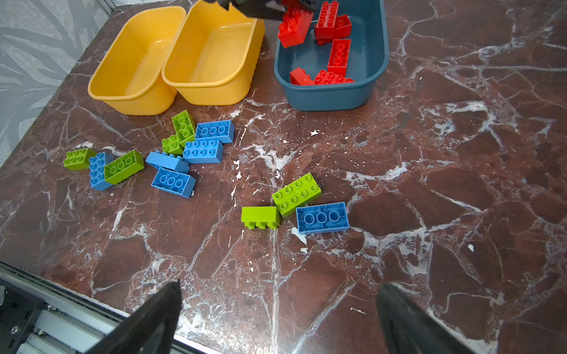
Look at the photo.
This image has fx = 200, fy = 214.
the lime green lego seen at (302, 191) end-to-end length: 2.5 in
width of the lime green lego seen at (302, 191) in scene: 1.4 in
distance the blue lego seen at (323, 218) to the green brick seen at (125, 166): 14.2 in
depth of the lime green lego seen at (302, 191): 10.9 in
